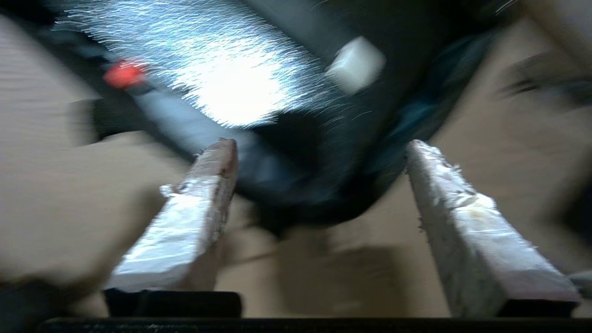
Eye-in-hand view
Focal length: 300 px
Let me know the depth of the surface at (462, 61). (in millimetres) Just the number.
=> 225
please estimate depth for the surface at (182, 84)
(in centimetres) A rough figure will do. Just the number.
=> 22
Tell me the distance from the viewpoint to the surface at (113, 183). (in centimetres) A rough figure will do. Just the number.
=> 37
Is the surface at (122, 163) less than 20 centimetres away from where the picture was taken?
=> no
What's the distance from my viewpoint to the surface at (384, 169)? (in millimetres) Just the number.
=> 238
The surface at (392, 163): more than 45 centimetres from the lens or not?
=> no
